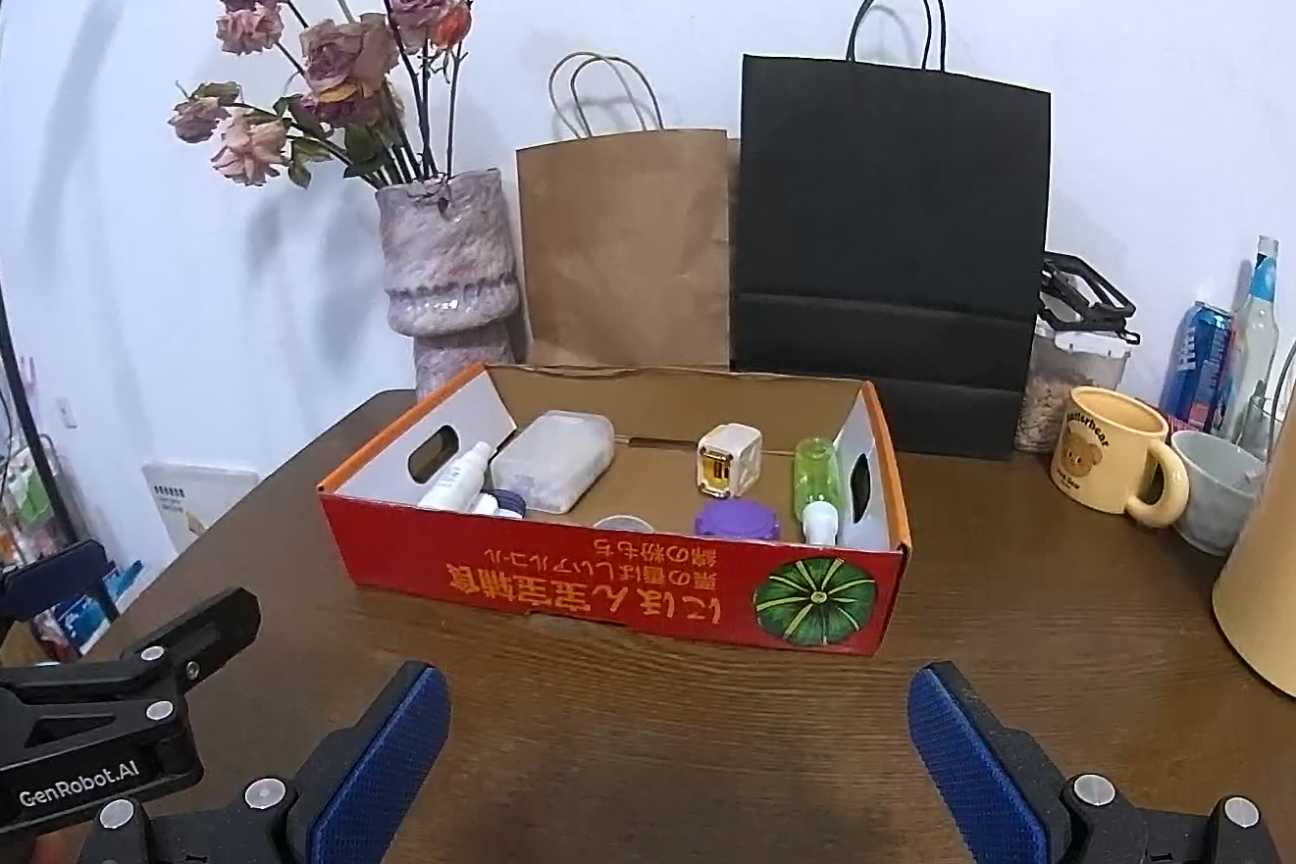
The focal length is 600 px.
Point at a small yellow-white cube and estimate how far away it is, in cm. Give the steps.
Location: (728, 457)
Endpoints: (697, 460), (761, 460)
Size in pixels = 761 - 697 = 64 px
True size ≈ 4.7 cm
Depth = focal length · true size / size in pixels = 600 · 4.7 / 64 = 44.1 cm
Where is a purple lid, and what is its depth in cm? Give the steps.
Location: (736, 518)
Endpoints: (695, 519), (778, 519)
Size in pixels = 778 - 695 = 83 px
True size ≈ 5.2 cm
Depth = focal length · true size / size in pixels = 600 · 5.2 / 83 = 37.6 cm
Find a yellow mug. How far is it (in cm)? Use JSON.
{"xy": [1115, 462], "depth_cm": 38.0}
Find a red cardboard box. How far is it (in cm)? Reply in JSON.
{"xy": [630, 589], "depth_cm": 29.5}
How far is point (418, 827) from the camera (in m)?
0.21
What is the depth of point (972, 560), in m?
0.36
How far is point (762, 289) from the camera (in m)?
0.45
